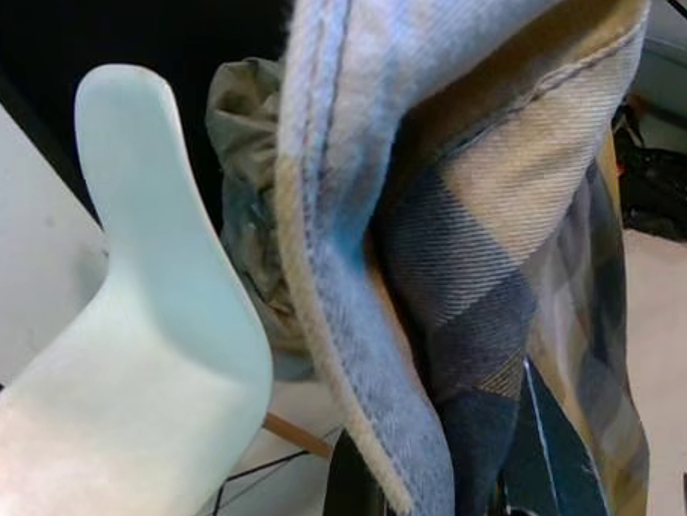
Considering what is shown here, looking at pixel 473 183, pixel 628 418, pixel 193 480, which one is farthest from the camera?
pixel 193 480

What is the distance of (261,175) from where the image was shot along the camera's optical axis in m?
1.06

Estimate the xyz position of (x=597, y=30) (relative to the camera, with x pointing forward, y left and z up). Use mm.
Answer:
(63, -27, 24)

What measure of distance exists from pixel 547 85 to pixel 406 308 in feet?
0.09

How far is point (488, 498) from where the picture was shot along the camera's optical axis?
6.9cm

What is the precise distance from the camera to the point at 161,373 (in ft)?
3.09

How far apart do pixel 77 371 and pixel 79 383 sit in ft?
0.06

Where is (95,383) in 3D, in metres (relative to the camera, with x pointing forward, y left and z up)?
(0.948, 0.366, -0.187)

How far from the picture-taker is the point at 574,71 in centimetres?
6.3

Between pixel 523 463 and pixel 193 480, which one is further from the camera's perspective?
pixel 193 480

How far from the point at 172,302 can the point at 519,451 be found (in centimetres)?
88.2

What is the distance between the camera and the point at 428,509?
62mm

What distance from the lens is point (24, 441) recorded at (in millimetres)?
922

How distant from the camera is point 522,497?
6.7cm

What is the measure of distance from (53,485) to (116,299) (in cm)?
26.8

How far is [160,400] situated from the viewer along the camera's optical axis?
3.023ft

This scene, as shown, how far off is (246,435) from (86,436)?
25.2cm

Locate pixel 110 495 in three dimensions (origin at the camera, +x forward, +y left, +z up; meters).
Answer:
(0.853, 0.310, -0.318)

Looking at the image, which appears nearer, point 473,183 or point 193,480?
point 473,183

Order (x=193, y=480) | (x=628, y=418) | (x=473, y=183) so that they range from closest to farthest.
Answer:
1. (x=473, y=183)
2. (x=628, y=418)
3. (x=193, y=480)

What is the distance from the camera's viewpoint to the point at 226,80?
1.02 metres

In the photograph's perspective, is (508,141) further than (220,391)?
No
